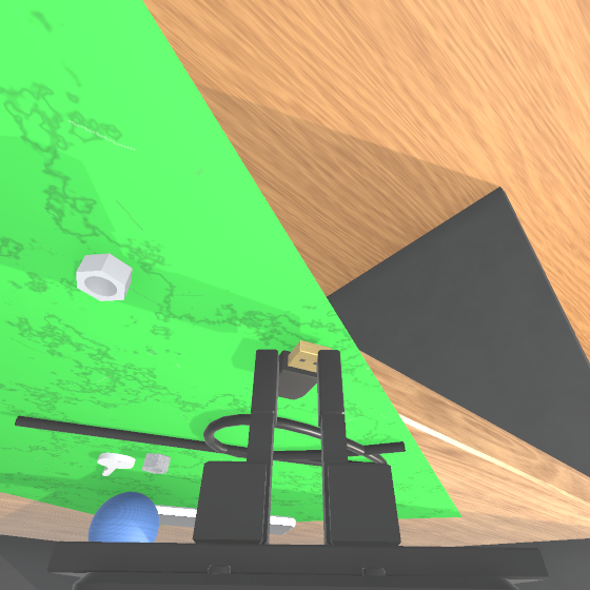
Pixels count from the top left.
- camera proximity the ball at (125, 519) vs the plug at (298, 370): the plug
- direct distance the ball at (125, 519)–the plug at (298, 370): 27.4cm
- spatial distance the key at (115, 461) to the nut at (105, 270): 21.1cm
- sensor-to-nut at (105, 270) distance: 10.4cm
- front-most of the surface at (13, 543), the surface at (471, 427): the surface at (471, 427)
